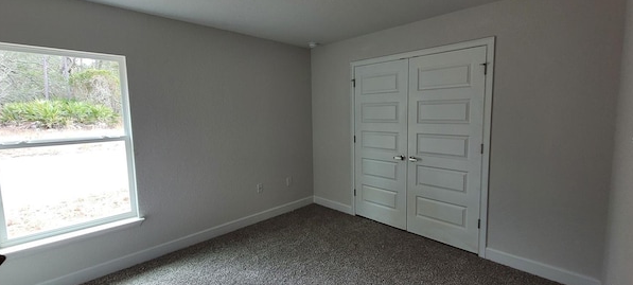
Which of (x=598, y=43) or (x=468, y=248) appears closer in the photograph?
(x=598, y=43)

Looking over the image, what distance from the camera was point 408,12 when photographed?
2.56 m

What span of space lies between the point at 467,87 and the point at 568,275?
68.9 inches

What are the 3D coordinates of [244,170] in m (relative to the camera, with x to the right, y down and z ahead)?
(-0.89, 0.34, 3.45)

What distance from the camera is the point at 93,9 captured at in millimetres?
2309

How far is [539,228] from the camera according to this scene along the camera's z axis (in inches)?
90.0

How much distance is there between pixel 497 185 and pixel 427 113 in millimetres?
940

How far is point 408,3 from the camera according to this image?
2355 mm

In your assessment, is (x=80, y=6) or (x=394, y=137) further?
(x=394, y=137)

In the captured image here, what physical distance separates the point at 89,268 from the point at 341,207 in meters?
2.74

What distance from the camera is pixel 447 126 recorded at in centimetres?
273

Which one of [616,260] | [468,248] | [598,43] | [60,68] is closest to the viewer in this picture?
[616,260]

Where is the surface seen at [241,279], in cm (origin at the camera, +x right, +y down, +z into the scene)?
(-64, 117, 237)

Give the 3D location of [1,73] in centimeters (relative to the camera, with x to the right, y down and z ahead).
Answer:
(-228, -50, 204)

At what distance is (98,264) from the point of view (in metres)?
2.44

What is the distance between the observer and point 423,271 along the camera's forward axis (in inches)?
94.5

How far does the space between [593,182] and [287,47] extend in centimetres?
343

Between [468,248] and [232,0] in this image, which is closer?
[232,0]

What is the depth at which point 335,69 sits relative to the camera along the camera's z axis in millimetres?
3715

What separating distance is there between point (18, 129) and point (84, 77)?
587 mm

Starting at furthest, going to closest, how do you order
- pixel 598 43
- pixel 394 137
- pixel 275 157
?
1. pixel 275 157
2. pixel 394 137
3. pixel 598 43

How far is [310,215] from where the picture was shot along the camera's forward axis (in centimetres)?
376

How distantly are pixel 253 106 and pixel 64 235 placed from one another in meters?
2.11
